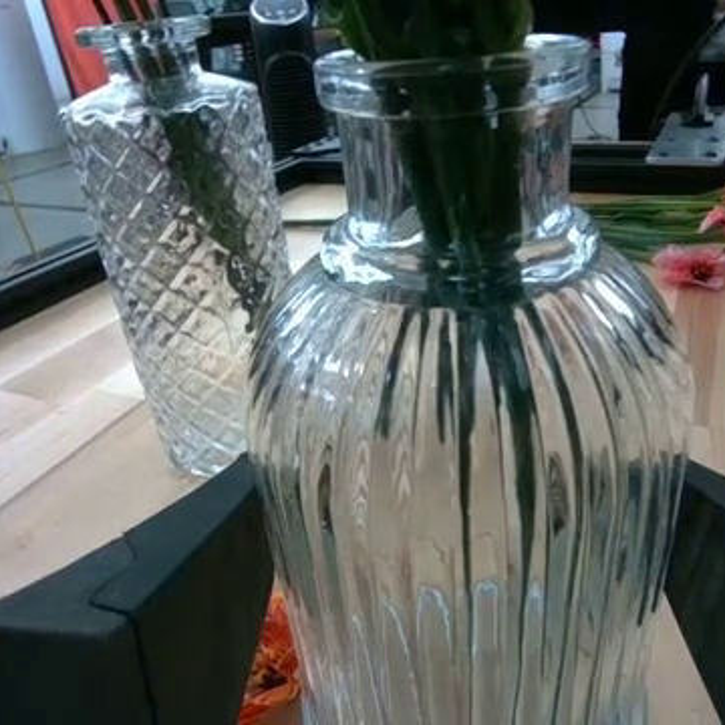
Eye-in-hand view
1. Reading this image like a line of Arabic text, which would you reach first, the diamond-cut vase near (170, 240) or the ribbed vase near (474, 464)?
the ribbed vase
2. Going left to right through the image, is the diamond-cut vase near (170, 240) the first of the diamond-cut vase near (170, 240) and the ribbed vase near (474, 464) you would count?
yes
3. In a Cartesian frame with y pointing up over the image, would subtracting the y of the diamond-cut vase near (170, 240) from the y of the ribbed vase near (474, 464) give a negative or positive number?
negative
